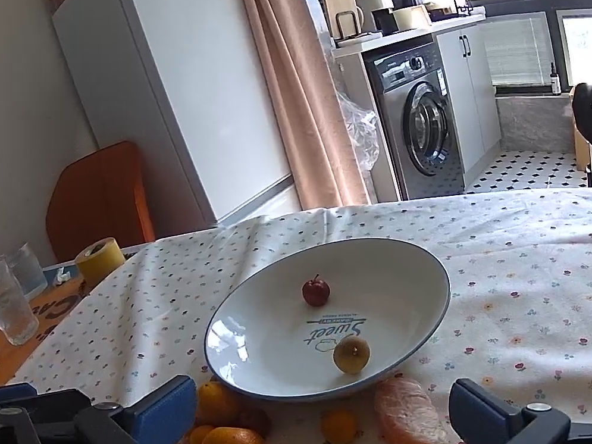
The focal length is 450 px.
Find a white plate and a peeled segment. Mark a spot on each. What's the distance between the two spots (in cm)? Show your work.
White plate: pixel (269, 345), depth ≈ 39.5 cm
Peeled segment: pixel (408, 418), depth ≈ 26.5 cm
Offset in the image plane ≈ 10.4 cm
Depth offset = 39.5 - 26.5 = 13.0 cm
Distance = √(offset in the image plane² + depth offset²) = √(10.4² + 13.0²) = 16.6 cm
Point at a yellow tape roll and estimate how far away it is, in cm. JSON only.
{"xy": [100, 259], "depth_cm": 66.5}
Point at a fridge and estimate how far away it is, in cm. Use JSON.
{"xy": [153, 34], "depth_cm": 97.3}
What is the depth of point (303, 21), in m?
1.246
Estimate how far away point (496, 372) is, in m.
0.291
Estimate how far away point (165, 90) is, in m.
1.034
